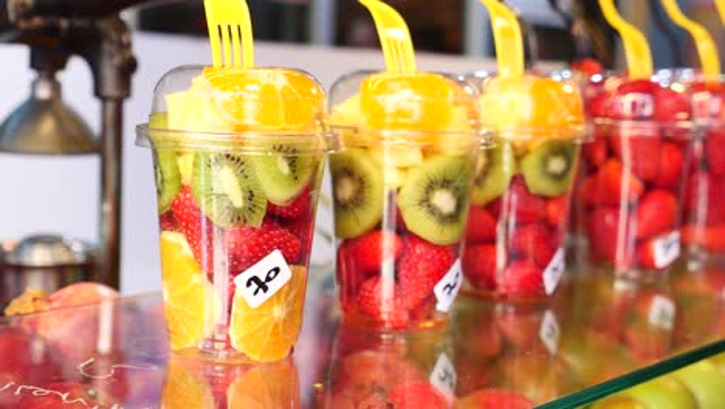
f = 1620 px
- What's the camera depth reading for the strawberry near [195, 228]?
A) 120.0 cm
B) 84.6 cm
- B
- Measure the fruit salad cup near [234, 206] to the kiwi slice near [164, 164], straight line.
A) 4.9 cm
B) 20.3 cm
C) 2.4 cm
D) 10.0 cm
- A
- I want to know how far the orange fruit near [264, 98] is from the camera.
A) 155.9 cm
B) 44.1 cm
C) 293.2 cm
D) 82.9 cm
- D
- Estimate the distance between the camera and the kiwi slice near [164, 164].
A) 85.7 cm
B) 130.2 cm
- A
